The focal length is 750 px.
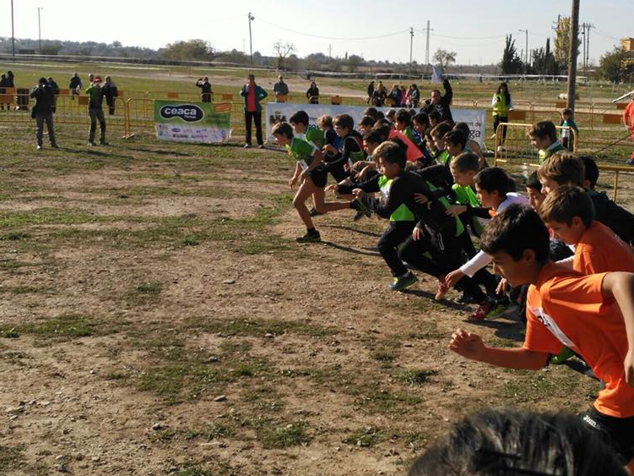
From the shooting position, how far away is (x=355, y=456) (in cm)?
490

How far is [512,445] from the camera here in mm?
1024

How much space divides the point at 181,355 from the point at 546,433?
577 centimetres

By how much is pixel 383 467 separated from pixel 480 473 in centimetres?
391

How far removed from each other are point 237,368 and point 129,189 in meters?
9.59

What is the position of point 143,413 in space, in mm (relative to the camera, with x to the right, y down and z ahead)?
(-1241, 1252, 5402)

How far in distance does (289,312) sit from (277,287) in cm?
92

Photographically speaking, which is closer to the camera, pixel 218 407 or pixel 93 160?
pixel 218 407

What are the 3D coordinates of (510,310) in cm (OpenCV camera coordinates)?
(207, 78, 804)

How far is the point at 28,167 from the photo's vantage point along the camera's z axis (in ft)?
57.7

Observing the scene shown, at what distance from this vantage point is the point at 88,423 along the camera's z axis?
526 centimetres

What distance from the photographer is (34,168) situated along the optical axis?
17.5 metres

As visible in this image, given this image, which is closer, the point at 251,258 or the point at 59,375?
the point at 59,375

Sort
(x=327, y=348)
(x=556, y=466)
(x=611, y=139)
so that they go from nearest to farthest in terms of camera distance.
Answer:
(x=556, y=466) → (x=327, y=348) → (x=611, y=139)

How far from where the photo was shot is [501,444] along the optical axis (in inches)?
40.6

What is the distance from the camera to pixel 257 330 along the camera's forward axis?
7.26m

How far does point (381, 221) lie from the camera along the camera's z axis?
12.6 meters

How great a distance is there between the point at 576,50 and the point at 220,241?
14932mm

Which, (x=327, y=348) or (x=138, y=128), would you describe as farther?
(x=138, y=128)

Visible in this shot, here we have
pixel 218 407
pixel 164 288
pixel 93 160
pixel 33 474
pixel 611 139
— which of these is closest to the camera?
pixel 33 474

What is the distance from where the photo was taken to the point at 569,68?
22650mm

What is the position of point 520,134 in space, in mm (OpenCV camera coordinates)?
(6843, -3493, 25136)

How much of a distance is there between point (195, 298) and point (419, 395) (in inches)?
127
